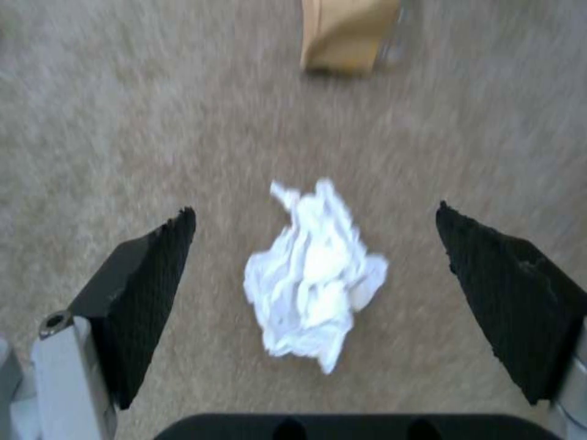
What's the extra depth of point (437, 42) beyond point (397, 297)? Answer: 8.7 cm
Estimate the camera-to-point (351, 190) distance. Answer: 27.2 cm
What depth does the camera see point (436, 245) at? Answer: 25.5 cm
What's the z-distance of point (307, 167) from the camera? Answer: 27.9 cm
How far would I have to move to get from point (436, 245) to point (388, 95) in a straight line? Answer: 12.6 cm
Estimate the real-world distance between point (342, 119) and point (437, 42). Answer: 13.6 cm
